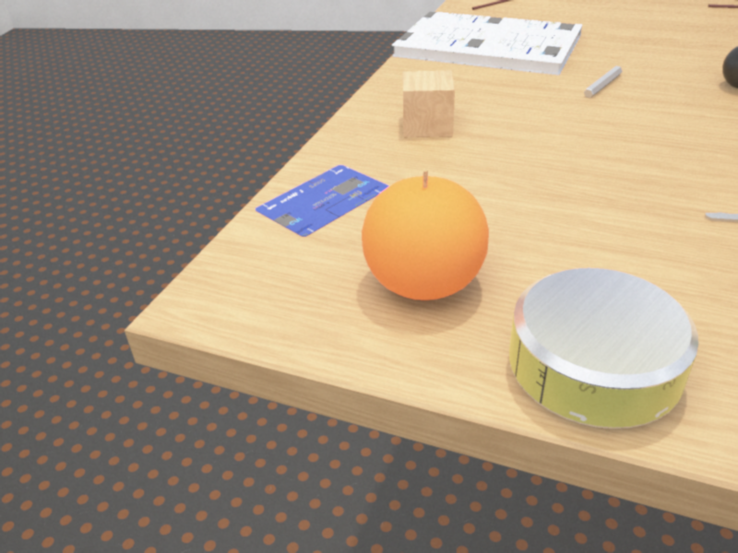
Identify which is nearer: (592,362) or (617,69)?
(592,362)

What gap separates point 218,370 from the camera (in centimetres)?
37.6

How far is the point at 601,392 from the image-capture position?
0.297 metres

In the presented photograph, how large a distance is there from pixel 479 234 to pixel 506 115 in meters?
0.259

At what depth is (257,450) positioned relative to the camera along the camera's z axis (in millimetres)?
1481

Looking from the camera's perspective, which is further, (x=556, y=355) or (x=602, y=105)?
(x=602, y=105)

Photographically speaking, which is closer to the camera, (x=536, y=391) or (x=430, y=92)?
(x=536, y=391)

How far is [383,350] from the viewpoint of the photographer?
362 millimetres

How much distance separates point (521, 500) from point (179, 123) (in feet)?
7.013

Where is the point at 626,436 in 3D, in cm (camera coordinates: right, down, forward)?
(11.8, 7.3, 31.1)

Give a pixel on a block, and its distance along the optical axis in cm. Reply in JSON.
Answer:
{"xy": [428, 103], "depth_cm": 54.0}

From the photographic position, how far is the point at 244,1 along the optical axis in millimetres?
3682

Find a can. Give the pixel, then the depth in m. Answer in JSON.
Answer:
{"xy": [601, 347], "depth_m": 0.307}

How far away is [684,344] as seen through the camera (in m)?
0.307

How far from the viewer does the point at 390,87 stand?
0.645 meters

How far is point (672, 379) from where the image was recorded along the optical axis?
29.7 centimetres

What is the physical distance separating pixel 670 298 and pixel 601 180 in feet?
0.592

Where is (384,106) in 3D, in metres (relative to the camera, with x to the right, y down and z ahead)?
(0.014, -0.153, 0.611)

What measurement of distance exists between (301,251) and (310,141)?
15.6 centimetres
